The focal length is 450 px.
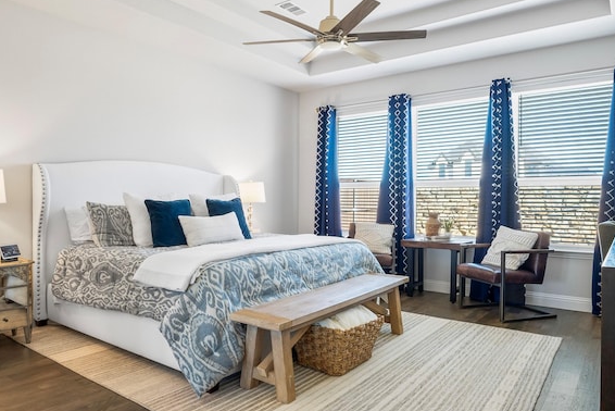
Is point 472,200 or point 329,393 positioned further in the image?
point 472,200

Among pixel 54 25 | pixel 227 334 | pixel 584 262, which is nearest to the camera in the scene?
pixel 227 334

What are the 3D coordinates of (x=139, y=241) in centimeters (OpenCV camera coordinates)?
(-139, 30, 364)

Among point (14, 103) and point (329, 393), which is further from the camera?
point (14, 103)

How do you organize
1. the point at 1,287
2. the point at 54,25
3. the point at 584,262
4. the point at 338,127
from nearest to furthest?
the point at 1,287 < the point at 54,25 < the point at 584,262 < the point at 338,127

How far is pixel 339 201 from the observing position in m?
6.21

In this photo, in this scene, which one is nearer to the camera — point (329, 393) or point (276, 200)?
point (329, 393)

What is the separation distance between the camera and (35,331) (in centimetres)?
349

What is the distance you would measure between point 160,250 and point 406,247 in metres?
2.98

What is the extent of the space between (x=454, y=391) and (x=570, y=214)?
9.69ft

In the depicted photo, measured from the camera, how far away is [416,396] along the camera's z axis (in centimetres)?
249

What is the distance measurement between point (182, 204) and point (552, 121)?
3856 millimetres

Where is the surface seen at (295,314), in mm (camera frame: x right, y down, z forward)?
(-70, 607, 2471)

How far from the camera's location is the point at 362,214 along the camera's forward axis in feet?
20.2

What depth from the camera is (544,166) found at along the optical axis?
15.7 feet

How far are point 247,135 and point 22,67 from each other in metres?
2.72

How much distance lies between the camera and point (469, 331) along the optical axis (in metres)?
3.77

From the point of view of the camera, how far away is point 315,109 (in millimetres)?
6435

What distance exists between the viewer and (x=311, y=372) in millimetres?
2797

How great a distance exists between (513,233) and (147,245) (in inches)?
138

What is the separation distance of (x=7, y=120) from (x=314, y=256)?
271 cm

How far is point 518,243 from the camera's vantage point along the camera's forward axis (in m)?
4.42

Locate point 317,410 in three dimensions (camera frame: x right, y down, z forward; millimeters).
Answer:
(52, 1057, 2298)
